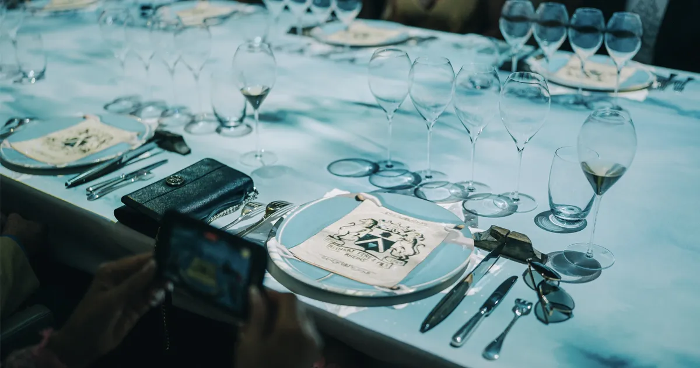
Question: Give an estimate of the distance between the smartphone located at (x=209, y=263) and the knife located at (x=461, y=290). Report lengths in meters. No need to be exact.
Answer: 0.4

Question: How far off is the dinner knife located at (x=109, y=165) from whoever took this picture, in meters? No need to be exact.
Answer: 1.7

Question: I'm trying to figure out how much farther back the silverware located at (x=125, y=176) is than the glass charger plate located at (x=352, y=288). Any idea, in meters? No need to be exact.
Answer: 0.4

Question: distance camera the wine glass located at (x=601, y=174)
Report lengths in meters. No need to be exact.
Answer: 1.4

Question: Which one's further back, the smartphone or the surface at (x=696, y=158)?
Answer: surface at (x=696, y=158)

